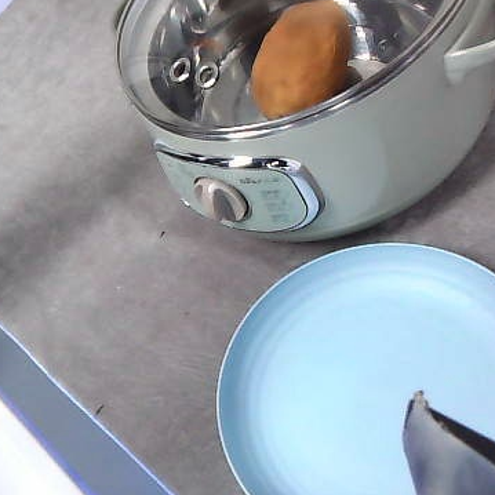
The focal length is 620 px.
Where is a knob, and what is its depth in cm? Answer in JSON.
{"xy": [224, 204], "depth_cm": 41.3}
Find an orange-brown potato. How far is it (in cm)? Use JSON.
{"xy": [299, 66], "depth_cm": 41.9}
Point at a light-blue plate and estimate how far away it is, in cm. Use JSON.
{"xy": [374, 324], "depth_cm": 41.3}
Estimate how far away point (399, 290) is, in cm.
41.4
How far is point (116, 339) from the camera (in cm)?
50.6
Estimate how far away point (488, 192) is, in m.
0.427
